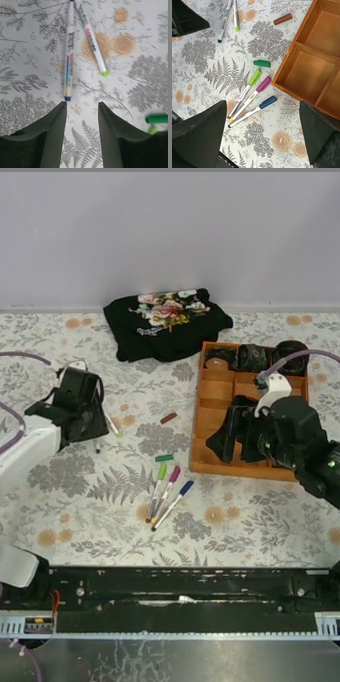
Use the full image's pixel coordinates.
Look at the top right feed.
Which one is closer to the fingertips here, the dark red cap @ column 282, row 18 or the loose dark green cap @ column 261, row 63? Answer: The loose dark green cap.
